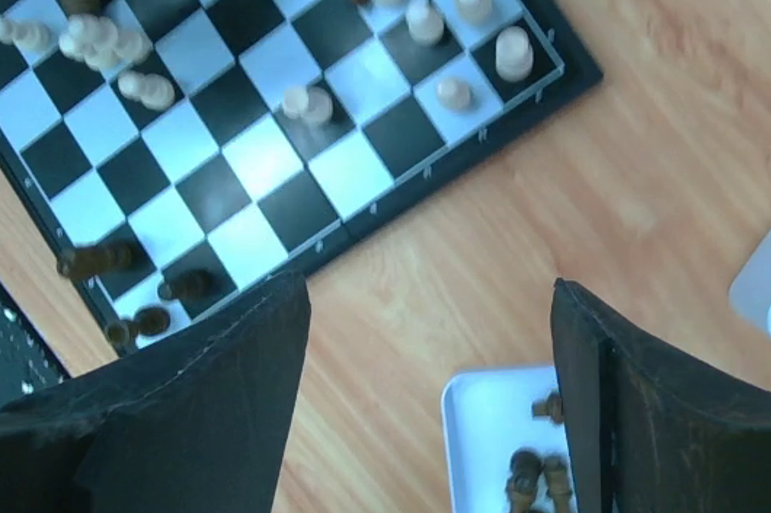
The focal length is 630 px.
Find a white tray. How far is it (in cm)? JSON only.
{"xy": [490, 425], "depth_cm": 31.7}
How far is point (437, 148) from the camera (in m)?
0.298
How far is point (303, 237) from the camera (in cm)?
30.9
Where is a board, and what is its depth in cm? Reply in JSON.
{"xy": [246, 192], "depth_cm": 31.1}
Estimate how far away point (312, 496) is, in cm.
33.1
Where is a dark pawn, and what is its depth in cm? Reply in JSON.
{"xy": [189, 284], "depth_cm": 30.3}
